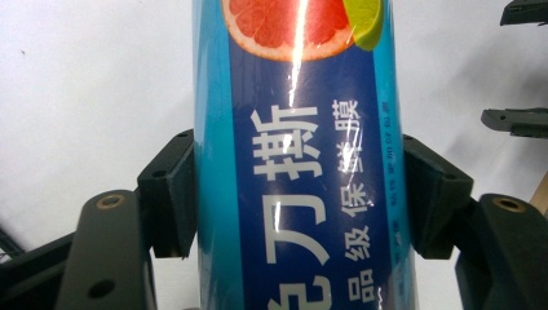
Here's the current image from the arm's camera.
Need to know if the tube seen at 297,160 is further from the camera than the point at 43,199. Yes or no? no
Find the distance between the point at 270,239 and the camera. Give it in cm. Approximately 6.4 centimeters.
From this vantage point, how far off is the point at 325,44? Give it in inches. It's roughly 2.6 inches from the lens.
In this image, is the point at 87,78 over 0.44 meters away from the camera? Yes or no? no
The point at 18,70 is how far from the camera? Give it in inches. Somewhere near 7.9 inches.
